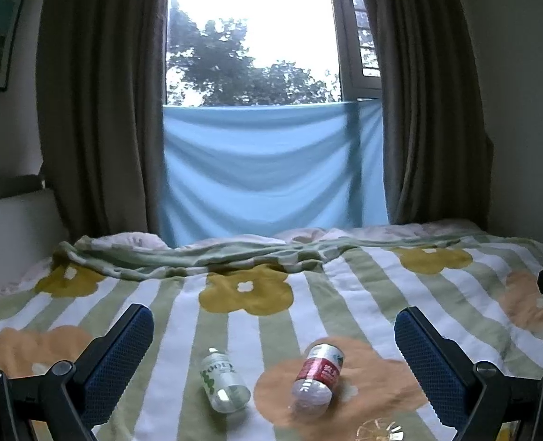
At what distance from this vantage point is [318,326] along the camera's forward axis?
0.578 metres

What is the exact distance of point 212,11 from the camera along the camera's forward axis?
3.760 ft

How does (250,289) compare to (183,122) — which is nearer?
(250,289)

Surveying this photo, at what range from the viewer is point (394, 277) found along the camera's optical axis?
2.281 ft

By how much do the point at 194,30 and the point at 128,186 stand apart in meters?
0.824

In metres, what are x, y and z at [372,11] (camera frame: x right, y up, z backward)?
(0.474, 1.000, -1.046)

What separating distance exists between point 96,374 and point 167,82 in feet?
4.615

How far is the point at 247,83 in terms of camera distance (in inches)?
49.18

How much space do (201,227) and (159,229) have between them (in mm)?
198

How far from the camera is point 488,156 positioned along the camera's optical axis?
3.556 ft

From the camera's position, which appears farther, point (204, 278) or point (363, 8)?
point (363, 8)

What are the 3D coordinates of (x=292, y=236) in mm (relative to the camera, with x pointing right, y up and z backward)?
(79, -59, -1088)

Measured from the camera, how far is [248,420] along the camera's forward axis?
35.0cm

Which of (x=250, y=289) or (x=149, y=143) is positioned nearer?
(x=250, y=289)

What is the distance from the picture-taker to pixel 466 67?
1035mm

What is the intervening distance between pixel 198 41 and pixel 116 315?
1237mm

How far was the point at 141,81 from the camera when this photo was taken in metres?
0.979
